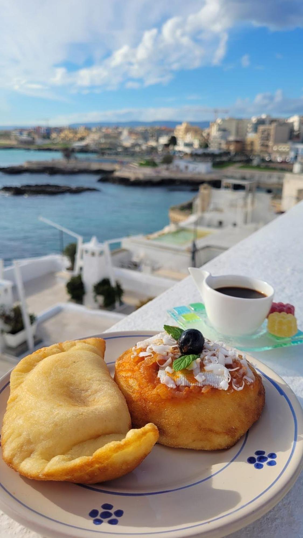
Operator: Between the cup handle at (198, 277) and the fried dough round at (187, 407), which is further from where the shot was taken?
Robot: The cup handle.
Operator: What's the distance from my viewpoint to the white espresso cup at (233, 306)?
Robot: 0.46 m.
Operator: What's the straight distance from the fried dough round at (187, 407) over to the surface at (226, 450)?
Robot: 0.04 m.
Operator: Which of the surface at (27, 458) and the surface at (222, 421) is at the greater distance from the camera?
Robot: The surface at (222, 421).
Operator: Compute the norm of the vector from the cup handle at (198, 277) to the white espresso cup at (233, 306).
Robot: 0.06 m.
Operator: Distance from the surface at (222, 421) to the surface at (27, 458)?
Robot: 0.13 m.
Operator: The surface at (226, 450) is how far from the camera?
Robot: 0.34 m.
